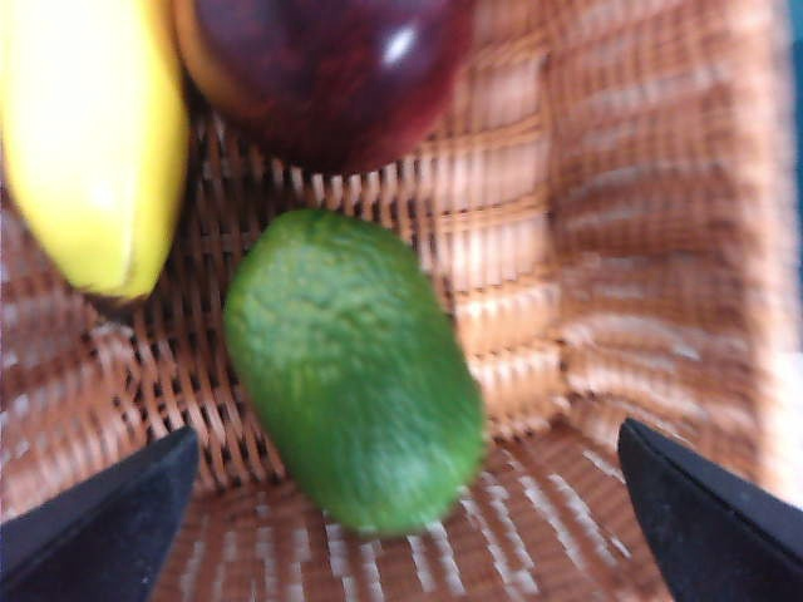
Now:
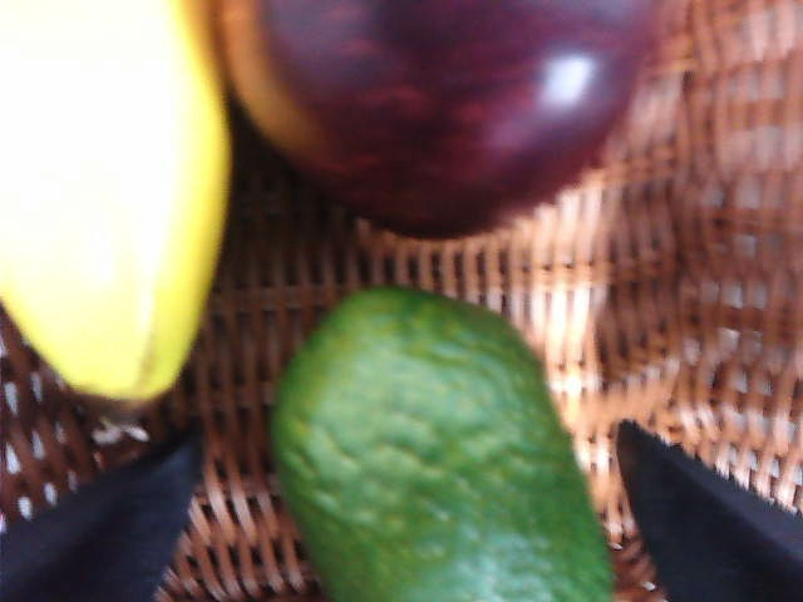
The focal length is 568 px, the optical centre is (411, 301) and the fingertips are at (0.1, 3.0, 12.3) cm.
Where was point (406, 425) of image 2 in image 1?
[307, 285]
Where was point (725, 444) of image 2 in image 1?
[600, 346]
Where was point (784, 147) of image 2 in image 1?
[611, 104]
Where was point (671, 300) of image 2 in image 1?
[547, 235]
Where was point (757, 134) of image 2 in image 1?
[593, 98]
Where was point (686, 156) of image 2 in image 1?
[549, 121]
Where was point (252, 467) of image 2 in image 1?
[220, 379]
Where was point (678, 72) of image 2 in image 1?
[538, 56]
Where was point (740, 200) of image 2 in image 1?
[587, 149]
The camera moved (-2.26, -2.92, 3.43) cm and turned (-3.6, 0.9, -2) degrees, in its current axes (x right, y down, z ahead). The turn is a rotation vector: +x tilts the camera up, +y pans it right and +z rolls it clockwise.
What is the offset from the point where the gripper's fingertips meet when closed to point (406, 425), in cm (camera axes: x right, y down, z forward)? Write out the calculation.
Match in image 1: (307, 285)
Lens distortion: small
Without the rotation = (307, 285) rotated by (3.6, -0.9, 2) degrees = (299, 245)
Disparity in y = 245 − 425 = -180 px
Pixels from centre = 245 − 301 = -56 px
Depth = (focal length × move down − pixels from centre × move ahead) ÷ disparity = (568 × (-2.92) − (-56) × 3.43) ÷ (-180) = (-1658.56 − (-192.08)) ÷ (-180) = -1466.48 ÷ (-180) = 8.1 cm
Right of the camera = (x − centre x) × depth ÷ focal length = (406 − 411) × 8.1 ÷ 568 = -0.1 cm
Down from the camera = (y − centre y) × depth ÷ focal length = (425 − 301) × 8.1 ÷ 568 = 1.8 cm
From the fingertips = (right, down, depth) − fingertips = (-0.1, 1.8, 8.1) − (0.1, 3.0, 12.3) = (-0.2, -1.2, -4.2) cm
If I closed now, would that point be between the fingertips? no
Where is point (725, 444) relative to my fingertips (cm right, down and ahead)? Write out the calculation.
Match in image 1: (600, 346)
Lens distortion: small
Without the rotation = (600, 346) rotated by (3.6, -0.9, 2) degrees = (588, 316)
Disparity in x = 588 − 725 = -137 px
Pixels from centre = 588 − 411 = 177 px
Depth = (focal length × move right − pixels from centre × move ahead) ÷ disparity = (568 × (-2.26) − 177 × 3.43) ÷ (-137) = (-1283.68 − 607.11) ÷ (-137) = -1890.79 ÷ (-137) = 13.8 cm
Right of the camera = (x − centre x) × depth ÷ focal length = (725 − 411) × 13.8 ÷ 568 = 7.6 cm
Down from the camera = (y − centre y) × depth ÷ focal length = (444 − 301) × 13.8 ÷ 568 = 3.5 cm
From the fingertips = (right, down, depth) − fingertips = (7.6, 3.5, 13.8) − (0.1, 3.0, 12.3) = (7.5, 0.5, 1.5) cm
If I closed now, would that point be between the fingertips? no
